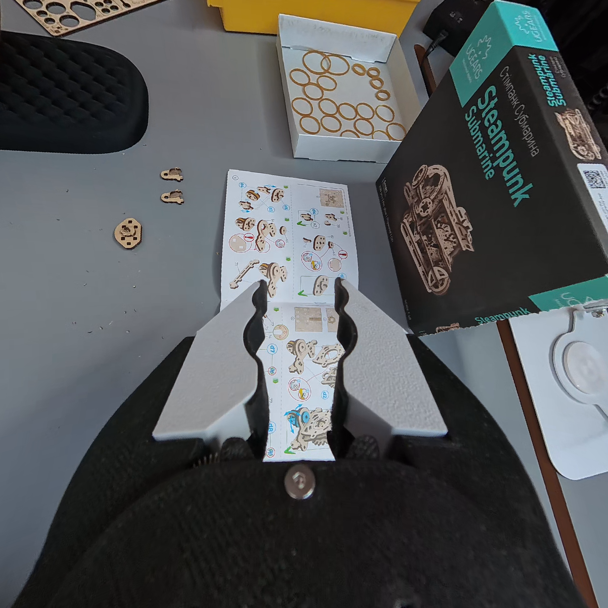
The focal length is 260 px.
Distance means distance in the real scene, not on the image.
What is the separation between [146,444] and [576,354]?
17.44 inches

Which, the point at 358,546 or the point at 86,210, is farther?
the point at 86,210

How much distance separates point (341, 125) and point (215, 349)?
0.361 meters

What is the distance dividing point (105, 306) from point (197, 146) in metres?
0.196

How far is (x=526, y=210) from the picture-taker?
0.155 meters

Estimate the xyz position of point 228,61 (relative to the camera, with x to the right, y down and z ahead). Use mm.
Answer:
(-96, -307, 324)

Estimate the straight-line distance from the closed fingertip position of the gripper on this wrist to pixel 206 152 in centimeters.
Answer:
23.2

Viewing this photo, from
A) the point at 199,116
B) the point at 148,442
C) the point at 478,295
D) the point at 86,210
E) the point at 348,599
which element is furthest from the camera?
the point at 199,116

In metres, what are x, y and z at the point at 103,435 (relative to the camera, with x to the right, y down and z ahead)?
(-0.049, 0.032, 0.062)

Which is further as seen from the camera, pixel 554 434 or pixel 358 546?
pixel 554 434

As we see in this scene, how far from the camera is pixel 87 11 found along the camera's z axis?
0.299 m

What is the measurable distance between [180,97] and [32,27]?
0.165 meters

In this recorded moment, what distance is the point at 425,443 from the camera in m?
0.060

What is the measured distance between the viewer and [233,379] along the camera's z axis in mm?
76

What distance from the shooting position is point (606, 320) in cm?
34.0

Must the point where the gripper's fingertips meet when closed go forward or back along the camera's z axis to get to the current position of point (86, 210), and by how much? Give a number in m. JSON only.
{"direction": "forward", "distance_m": 0.091}

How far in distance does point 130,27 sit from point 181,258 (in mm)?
305

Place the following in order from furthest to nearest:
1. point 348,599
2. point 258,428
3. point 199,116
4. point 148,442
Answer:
point 199,116 → point 258,428 → point 148,442 → point 348,599

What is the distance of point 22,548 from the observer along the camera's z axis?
0.583ft

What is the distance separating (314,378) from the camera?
24.6 cm

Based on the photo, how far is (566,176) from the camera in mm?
136

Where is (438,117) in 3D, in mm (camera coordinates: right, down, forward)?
(113, -157, 214)

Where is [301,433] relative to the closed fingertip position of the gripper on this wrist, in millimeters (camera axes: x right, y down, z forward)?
(-1, 132, 80)

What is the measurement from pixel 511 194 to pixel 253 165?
249 mm

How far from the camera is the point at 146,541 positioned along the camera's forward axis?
43 mm

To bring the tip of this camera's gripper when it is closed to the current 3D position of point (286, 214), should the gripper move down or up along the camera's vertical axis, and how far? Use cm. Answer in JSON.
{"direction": "up", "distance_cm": 8.5}

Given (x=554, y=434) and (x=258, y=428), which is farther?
(x=554, y=434)
